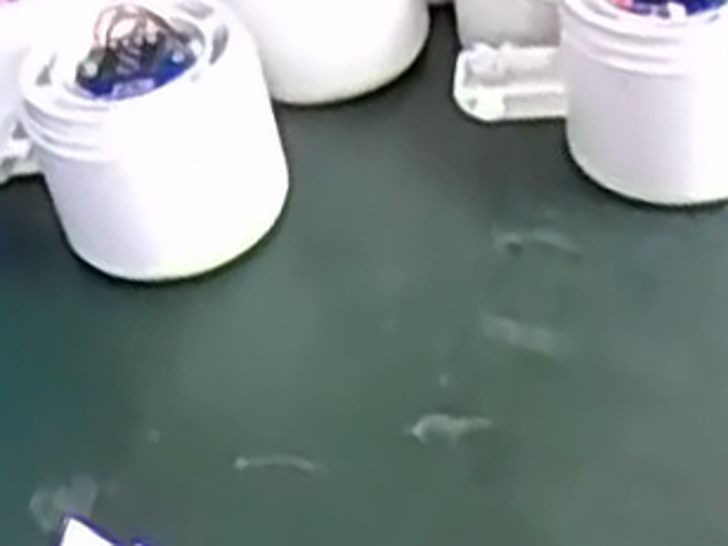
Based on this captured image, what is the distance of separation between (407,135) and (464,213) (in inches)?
1.18

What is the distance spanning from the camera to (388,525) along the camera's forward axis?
363 mm

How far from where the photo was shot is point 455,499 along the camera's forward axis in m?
0.365

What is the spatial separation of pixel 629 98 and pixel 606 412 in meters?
0.077

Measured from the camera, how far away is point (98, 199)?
0.410 m

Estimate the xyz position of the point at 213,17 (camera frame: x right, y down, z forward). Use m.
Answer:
(-0.036, -0.062, 0.416)

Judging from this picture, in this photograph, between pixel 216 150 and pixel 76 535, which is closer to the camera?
pixel 76 535

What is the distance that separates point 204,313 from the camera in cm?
42.2

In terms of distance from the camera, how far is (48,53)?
1.397ft

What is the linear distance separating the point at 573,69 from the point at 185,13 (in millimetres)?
95

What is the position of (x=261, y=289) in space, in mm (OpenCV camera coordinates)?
(-25, 4, 425)

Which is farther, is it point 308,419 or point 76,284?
point 76,284

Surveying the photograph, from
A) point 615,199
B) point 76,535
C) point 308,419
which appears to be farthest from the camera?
point 615,199

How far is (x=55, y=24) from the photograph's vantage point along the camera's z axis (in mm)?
435

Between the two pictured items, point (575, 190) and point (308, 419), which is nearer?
point (308, 419)

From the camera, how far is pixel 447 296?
0.411m

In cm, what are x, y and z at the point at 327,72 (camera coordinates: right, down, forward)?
(-1.0, -5.5, 47.1)

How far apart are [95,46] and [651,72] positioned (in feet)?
0.442

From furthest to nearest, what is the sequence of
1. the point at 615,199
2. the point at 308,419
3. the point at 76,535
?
the point at 615,199 > the point at 308,419 > the point at 76,535

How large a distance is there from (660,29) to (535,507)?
0.116 meters

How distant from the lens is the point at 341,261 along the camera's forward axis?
16.85 inches

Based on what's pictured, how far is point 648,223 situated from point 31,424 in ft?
0.514

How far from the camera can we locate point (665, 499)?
0.358 metres
